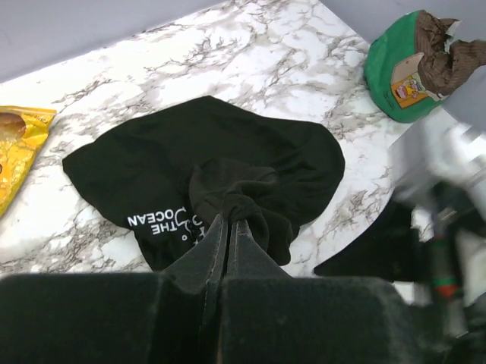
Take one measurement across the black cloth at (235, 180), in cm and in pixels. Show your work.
True size ≈ 39.8 cm
Edge pixels: (75, 187), (342, 176)
Size in the image = sqrt((342 - 75)^2 + (187 - 176)^2) = 267 px
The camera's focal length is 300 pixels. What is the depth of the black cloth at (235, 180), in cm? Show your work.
Depth = focal length * true size / size in the image = 300 * 39.8 / 267 = 44.7 cm
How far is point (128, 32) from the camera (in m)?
0.556
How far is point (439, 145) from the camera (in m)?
0.137
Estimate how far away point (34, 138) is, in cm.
42.4
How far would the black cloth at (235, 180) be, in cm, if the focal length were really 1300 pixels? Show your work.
Depth = focal length * true size / size in the image = 1300 * 39.8 / 267 = 193.8 cm
